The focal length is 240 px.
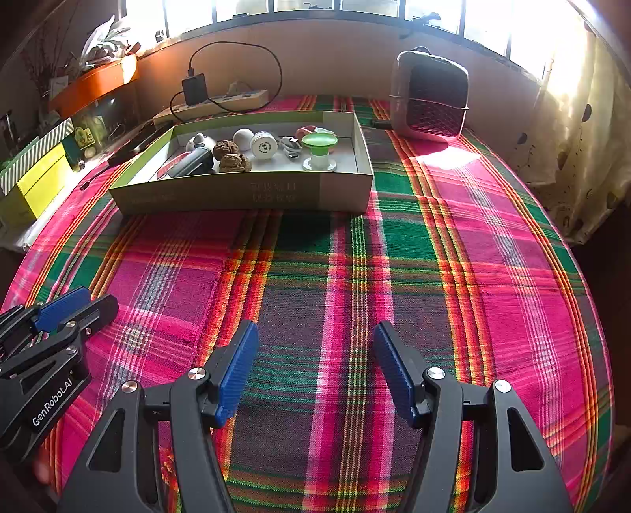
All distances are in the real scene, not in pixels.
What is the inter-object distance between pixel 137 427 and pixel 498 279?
0.217 metres

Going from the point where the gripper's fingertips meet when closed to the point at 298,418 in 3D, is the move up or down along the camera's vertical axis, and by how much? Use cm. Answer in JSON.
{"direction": "down", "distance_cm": 3.5}

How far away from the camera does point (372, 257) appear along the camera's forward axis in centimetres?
15.7

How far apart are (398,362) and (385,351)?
0.016 meters

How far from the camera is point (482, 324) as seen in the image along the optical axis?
0.405ft

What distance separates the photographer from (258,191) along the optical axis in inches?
6.74

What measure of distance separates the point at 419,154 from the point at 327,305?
0.784 feet

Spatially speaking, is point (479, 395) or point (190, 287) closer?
point (479, 395)

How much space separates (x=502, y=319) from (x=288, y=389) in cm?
14.2

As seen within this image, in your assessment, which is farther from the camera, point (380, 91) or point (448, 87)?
point (380, 91)

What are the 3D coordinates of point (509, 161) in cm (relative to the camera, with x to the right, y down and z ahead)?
(54.8, -29.0, 46.7)

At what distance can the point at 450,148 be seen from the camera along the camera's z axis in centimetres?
28.9

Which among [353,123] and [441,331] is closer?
[441,331]

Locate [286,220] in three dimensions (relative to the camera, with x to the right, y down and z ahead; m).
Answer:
(-0.020, -0.033, 0.178)

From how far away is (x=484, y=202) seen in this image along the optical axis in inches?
8.05

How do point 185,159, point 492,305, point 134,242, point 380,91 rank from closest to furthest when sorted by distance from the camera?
1. point 492,305
2. point 134,242
3. point 185,159
4. point 380,91

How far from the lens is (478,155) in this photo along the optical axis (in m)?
0.288

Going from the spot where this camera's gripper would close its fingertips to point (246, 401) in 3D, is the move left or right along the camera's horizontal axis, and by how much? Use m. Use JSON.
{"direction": "left", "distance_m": 0.034}

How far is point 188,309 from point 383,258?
0.129 m

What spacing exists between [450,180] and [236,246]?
22.9 cm

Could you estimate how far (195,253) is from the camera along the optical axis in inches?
6.26

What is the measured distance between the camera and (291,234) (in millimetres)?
169

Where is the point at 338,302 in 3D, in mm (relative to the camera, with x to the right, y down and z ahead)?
(14, 21, 137)

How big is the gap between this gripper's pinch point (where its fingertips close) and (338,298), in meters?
0.023

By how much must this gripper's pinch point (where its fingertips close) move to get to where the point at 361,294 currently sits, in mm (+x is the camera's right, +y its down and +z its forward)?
(27, -19, 11)

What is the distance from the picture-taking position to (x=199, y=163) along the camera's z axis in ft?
0.657

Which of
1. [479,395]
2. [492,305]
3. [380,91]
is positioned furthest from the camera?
[380,91]
